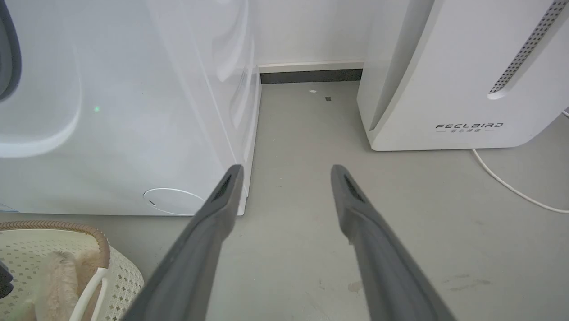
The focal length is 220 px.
Q: is point (238,298) behind point (460,19) depth-wise
Answer in JSON.
A: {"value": true}
Q: Based on this photo, what's the distance between point (445,88) and point (169,62), in metres? Answer in JSON.
A: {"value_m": 0.434}
Q: Which one is closer to the lens, point (169,62) or point (59,151), in this image? Answer in JSON.
A: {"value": "point (169,62)"}
Q: Please tell me the depth of point (460,306) as seen from the camera. Report lengths in metres. Answer in JSON.
A: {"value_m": 0.358}
Q: distance camera point (170,75)
Report lengths in metres. Answer in JSON.
A: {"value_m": 0.201}
